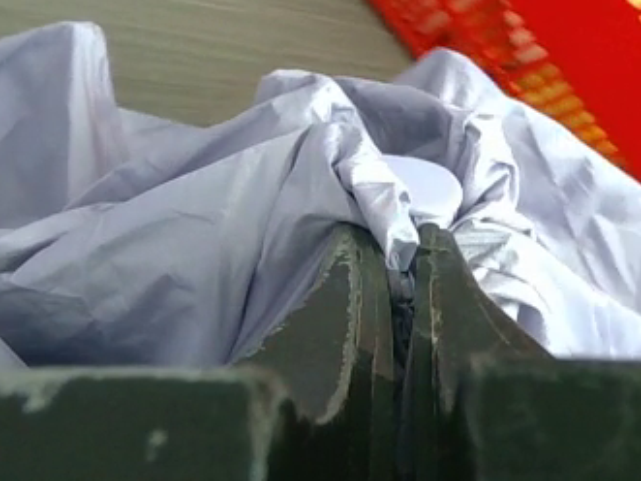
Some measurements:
The distance between the lens and pixel (x=186, y=338) is 17.5 cm.
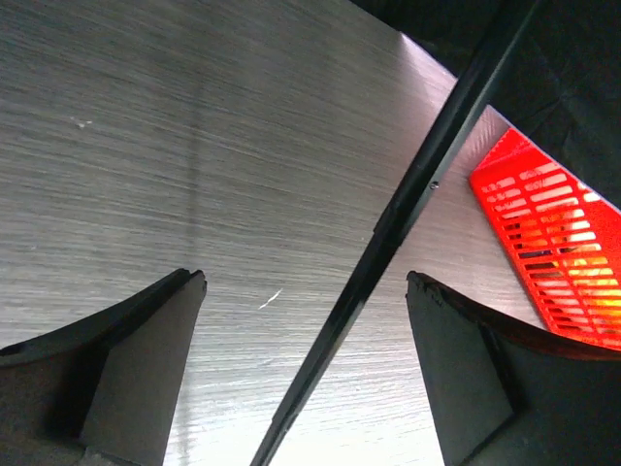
The distance between the lens and pixel (x=586, y=108) is 33.8 cm.
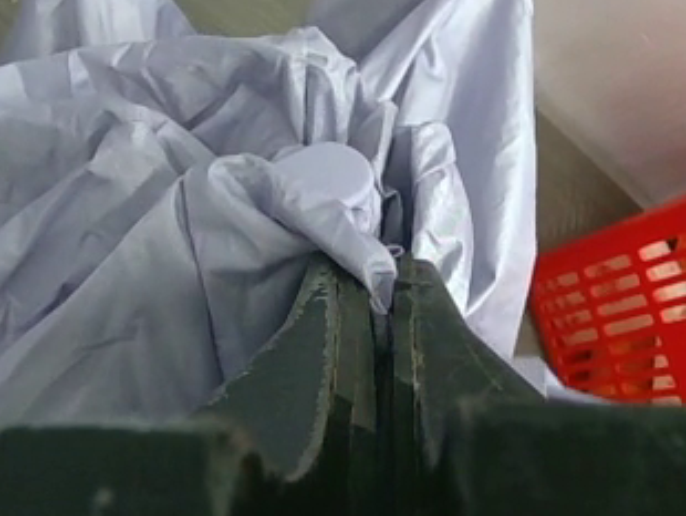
The distance between the lens and pixel (x=375, y=164) is 17.5 cm.
